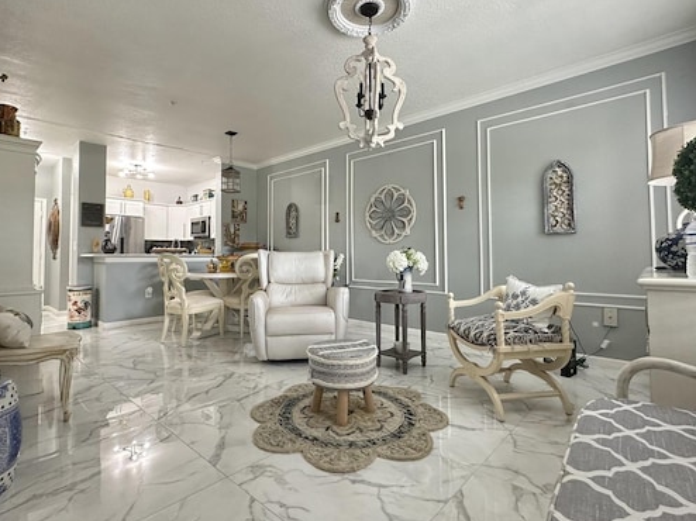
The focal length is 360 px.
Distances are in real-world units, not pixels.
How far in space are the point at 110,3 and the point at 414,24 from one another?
2.03 m

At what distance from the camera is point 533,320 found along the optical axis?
7.94 ft

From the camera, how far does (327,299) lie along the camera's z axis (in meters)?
3.49

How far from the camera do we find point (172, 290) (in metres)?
4.14

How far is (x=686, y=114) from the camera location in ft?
8.92

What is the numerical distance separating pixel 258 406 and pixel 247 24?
102 inches

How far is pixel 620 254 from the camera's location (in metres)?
3.03

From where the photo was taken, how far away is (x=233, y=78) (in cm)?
322

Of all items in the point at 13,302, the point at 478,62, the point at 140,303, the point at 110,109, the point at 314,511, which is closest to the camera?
the point at 314,511

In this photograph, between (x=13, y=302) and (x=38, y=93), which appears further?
(x=38, y=93)

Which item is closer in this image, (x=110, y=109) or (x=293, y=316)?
(x=293, y=316)

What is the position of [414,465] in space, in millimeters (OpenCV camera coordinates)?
(298, 920, 1683)

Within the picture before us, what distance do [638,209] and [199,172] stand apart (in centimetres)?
670

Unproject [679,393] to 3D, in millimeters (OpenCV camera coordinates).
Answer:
(1247, 498, 1427)

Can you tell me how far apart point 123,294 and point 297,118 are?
3.27 metres

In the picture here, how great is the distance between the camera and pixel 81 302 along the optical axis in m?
4.64

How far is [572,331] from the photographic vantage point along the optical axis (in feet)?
10.8

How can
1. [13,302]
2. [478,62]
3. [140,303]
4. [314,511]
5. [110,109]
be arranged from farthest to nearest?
[140,303] → [110,109] → [478,62] → [13,302] → [314,511]

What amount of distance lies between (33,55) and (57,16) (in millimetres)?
723

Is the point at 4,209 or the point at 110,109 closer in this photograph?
the point at 4,209

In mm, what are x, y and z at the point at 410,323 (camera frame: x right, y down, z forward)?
(741, 739, 4381)

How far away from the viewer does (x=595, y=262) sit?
3.15 meters

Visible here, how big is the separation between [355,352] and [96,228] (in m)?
4.74
